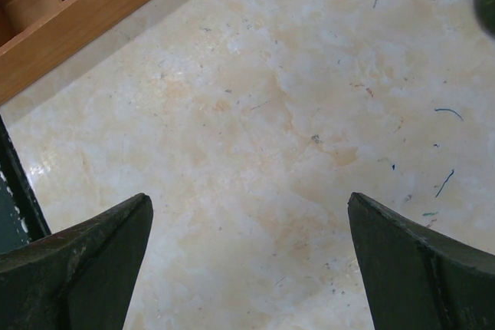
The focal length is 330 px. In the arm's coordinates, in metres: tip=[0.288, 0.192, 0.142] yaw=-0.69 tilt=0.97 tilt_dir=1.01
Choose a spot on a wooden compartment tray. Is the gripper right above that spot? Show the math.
Wooden compartment tray: pixel (32, 33)
Going straight down, the gripper lands at: (281, 193)
Offset right in the picture ≈ -0.204 m
Offset up in the picture ≈ 0.132 m
Picture right, in the arm's axes = (cos(yaw), sin(yaw)) = (cos(-0.69), sin(-0.69)) = (0.771, -0.637)
Picture up, in the arm's axes = (-sin(yaw), cos(yaw)) = (0.637, 0.771)
Move = offset right * picture right + offset up * picture up = -0.204 * (0.771, -0.637) + 0.132 * (0.637, 0.771) = (-0.073, 0.232) m
Goal = tip + move = (0.288, 0.192) + (-0.073, 0.232) = (0.215, 0.424) m
Length of the move = sqrt((-0.073)^2 + 0.232^2) = 0.243 m
Lined up (within 0.02 m)? 0.243 >= 0.02, so no
